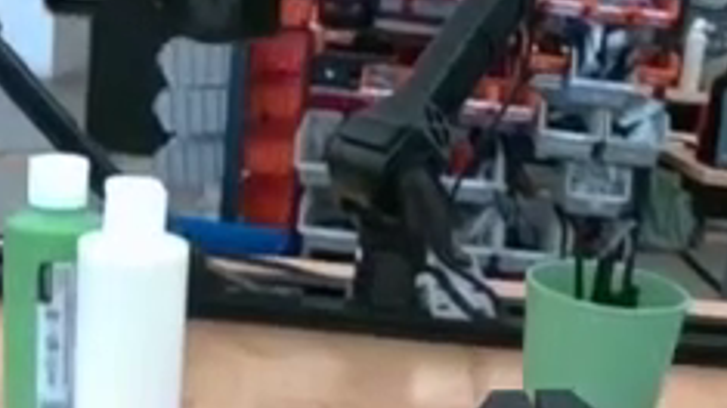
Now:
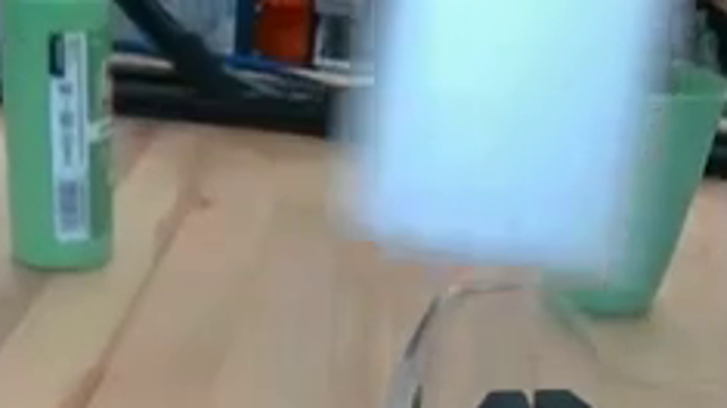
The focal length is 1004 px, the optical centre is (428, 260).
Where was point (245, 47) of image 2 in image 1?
[230, 213]
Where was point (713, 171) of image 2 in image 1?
[683, 361]
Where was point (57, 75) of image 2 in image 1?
[44, 302]
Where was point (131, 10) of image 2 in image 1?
hidden
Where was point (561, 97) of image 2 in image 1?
out of view
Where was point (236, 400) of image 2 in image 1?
out of view
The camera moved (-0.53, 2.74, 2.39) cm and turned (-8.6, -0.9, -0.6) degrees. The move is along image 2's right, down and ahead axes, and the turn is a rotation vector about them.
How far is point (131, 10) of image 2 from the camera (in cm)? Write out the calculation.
Match in image 1: hidden, so can't triangulate
Depth by eye ~ 70.1 cm
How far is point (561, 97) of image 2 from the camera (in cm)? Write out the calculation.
Match in image 1: out of view, so can't triangulate
Depth by eye ~ 14.3 cm
